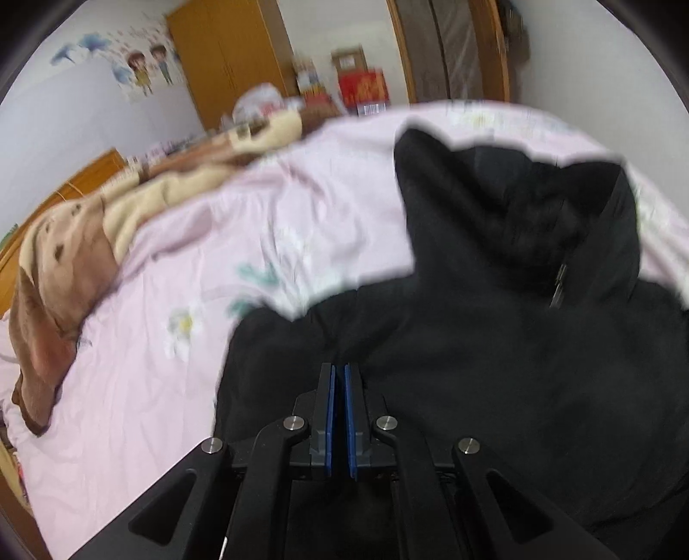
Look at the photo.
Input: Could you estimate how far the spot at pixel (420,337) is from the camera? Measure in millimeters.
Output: 183
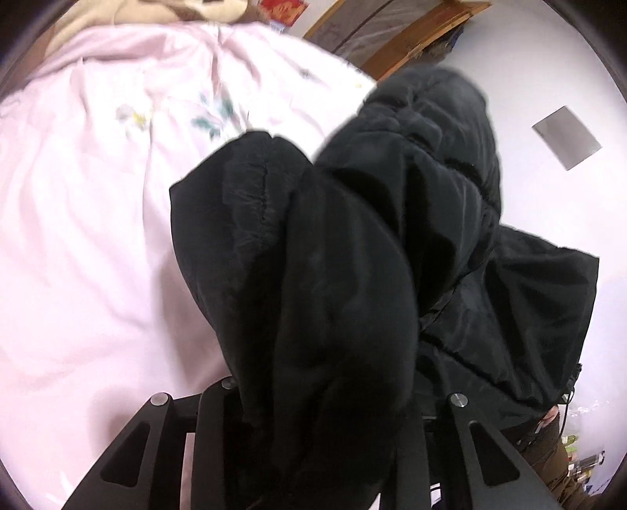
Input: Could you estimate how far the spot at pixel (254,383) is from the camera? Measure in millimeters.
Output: 68
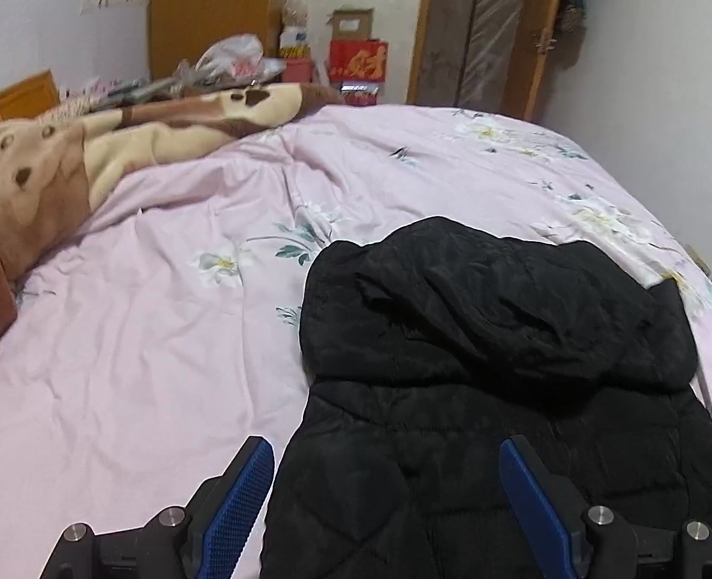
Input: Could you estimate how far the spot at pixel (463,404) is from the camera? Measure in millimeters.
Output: 313
